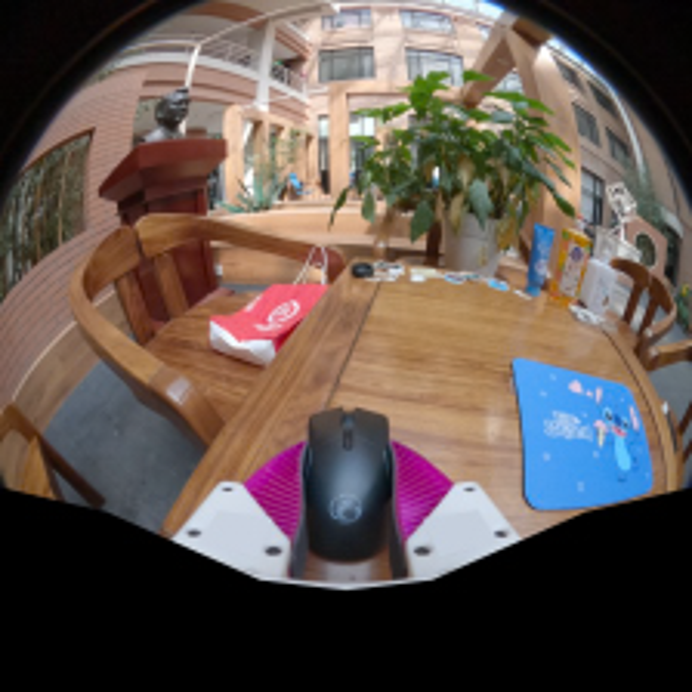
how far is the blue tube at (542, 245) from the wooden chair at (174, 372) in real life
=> Around 27.4 in.
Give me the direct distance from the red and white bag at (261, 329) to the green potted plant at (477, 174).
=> approx 37.1 in
